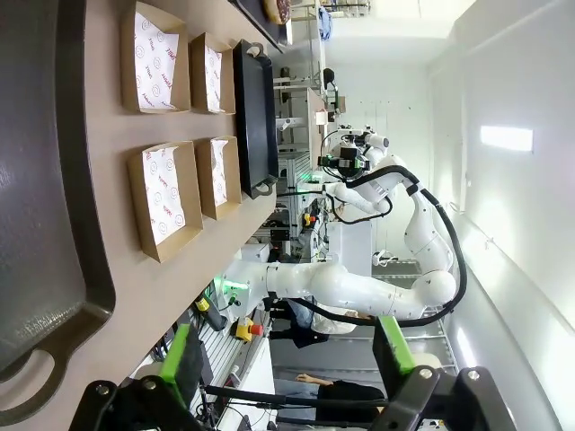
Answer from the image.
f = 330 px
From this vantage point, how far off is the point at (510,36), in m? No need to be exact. ~2.25 meters
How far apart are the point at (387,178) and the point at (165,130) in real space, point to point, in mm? ~632 millimeters
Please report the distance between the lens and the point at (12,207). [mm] ~200 millimeters
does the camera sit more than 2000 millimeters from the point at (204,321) no
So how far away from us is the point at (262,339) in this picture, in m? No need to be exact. ~1.26 meters
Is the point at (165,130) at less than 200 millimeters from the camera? no
